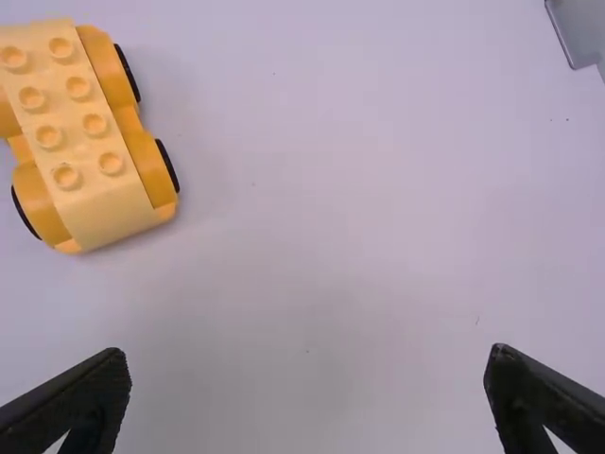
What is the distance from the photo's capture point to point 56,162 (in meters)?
0.135

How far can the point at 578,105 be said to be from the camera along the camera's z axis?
0.286 metres

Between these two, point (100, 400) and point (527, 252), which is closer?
point (100, 400)

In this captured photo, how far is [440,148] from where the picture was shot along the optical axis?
0.239m

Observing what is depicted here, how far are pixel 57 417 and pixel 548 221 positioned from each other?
0.961 feet

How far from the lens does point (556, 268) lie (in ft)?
0.838

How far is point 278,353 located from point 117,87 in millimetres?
143

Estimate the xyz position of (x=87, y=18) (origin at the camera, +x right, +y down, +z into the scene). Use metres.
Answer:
(-0.108, -0.107, 0.184)

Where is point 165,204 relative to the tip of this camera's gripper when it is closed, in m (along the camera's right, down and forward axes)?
(-0.060, -0.046, 0.064)

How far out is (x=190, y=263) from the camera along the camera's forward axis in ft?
0.600

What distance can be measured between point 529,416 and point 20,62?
0.627 ft

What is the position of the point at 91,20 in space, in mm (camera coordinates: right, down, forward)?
(-107, -106, 184)

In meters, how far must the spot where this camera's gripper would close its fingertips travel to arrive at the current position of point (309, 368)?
0.105

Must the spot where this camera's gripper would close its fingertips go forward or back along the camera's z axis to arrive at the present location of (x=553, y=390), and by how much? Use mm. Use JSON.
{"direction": "back", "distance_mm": 26}

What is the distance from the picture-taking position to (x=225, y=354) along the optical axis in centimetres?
18.2

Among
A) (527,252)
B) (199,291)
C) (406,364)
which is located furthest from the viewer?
(527,252)

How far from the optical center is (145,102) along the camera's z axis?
18.7 cm

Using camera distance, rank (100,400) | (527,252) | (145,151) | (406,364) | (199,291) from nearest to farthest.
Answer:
(100,400), (145,151), (199,291), (406,364), (527,252)

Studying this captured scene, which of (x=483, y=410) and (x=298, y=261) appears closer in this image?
(x=298, y=261)

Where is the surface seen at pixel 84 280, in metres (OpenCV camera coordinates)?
(-0.100, 0.022, 0.168)

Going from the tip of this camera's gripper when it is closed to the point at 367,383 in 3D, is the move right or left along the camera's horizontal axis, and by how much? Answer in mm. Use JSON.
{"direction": "right", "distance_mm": 34}

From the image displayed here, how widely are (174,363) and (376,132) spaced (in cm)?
17.0

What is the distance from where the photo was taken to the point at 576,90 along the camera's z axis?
0.288 metres

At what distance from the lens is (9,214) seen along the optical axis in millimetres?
163

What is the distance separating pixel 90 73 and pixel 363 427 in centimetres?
21.0

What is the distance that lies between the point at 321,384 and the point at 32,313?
5.50 inches

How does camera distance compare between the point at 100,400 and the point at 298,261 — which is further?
the point at 298,261
